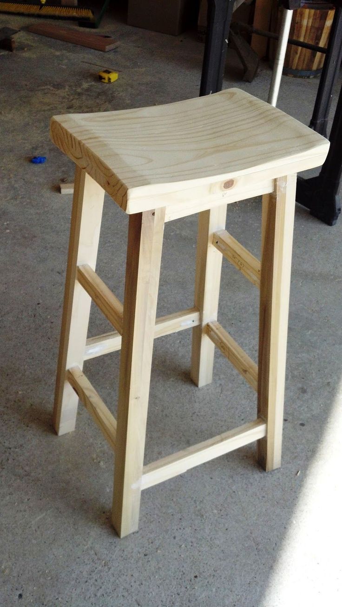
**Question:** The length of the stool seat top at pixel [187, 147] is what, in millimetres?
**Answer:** close to 468 millimetres

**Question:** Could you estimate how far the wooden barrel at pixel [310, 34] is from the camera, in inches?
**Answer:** Somewhere near 148.7 inches.

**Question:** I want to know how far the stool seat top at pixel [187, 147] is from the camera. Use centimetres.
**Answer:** Maybe 173.3 centimetres.

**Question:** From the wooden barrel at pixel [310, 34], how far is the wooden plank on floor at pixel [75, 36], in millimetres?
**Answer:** Estimated: 1004 millimetres.

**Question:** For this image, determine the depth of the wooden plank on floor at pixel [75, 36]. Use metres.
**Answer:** 4.120 metres, roughly.

